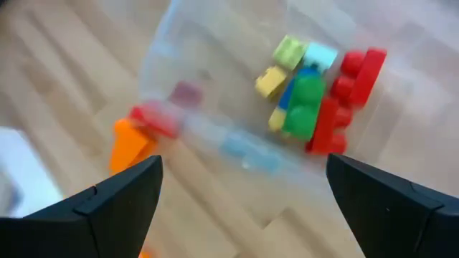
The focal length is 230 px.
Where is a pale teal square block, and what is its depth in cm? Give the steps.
Location: (320, 54)
Endpoints: (305, 52), (332, 62)
Span in the image = sqrt((332 - 305)**2 + (62 - 52)**2) = 29 px
Real span ~ 3.2 cm
Depth = focal length * real span / span in the image = 230 * 3.2 / 29 = 25.4 cm
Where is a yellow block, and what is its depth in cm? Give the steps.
Location: (270, 84)
Endpoints: (260, 93), (282, 71)
Span in the image = sqrt((282 - 260)**2 + (93 - 71)**2) = 31 px
Real span ~ 3.6 cm
Depth = focal length * real span / span in the image = 230 * 3.6 / 31 = 26.7 cm
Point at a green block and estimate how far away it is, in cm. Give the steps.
Location: (308, 92)
Endpoints: (296, 137), (312, 75)
Span in the image = sqrt((312 - 296)**2 + (137 - 75)**2) = 64 px
Real span ~ 6.9 cm
Depth = focal length * real span / span in the image = 230 * 6.9 / 64 = 24.8 cm
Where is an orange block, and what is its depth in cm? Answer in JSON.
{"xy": [134, 146], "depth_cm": 30.1}
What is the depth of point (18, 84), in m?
0.384
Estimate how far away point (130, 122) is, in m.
0.318
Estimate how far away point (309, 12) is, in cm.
29.9
